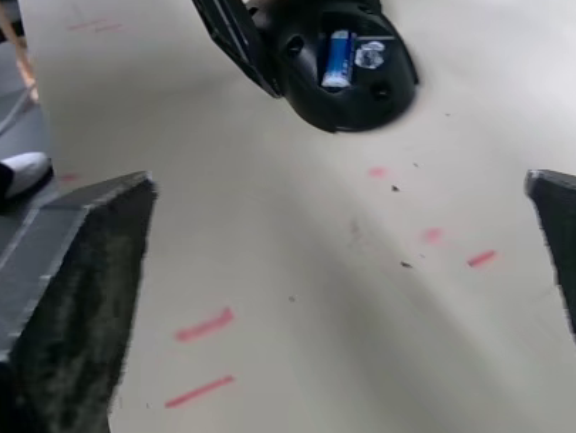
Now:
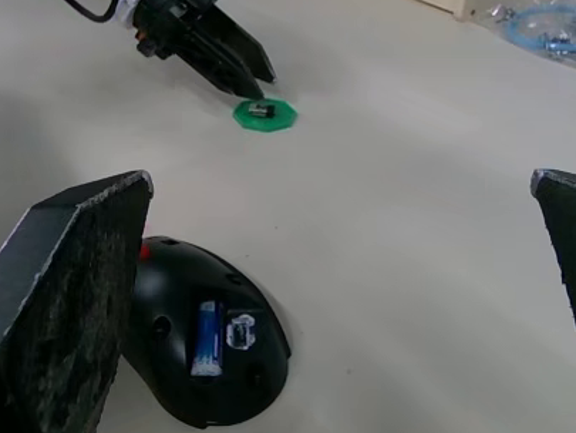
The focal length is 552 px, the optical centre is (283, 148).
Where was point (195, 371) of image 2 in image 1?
[325, 82]
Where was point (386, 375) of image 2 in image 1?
[510, 106]
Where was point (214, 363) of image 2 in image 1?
[342, 78]
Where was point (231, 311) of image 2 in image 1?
[361, 38]
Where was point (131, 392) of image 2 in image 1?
[268, 107]
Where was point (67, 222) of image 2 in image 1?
on the gripper
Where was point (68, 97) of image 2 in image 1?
out of view
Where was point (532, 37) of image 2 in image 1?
out of view
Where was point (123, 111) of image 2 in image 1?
out of view
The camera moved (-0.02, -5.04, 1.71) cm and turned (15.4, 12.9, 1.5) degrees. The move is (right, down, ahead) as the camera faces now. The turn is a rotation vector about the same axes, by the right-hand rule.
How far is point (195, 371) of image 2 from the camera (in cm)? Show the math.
In image 1: (325, 82)
Lens distortion: small
Without the rotation = (325, 82) rotated by (-15.4, -12.9, -1.5) degrees = (199, 233)
Shift in y = 233 - 371 = -138 px
Pixels from centre = 233 - 148 = 85 px
Depth = (focal length * move down - pixels from centre * move ahead) / shift = (552 * (-5.04) - 85 * 1.71) / (-138) = (-2782.08 - 145.35) / (-138) = -2927.43 / (-138) = 21.2 cm
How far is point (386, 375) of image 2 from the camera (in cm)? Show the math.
In image 1: (510, 106)
Lens distortion: small
Without the rotation = (510, 106) rotated by (-15.4, -12.9, -1.5) degrees = (377, 250)
Shift in y = 250 - 375 = -125 px
Pixels from centre = 250 - 148 = 102 px
Depth = (focal length * move down - pixels from centre * move ahead) / shift = (552 * (-5.04) - 102 * 1.71) / (-125) = (-2782.08 - 174.42) / (-125) = -2956.5 / (-125) = 23.7 cm
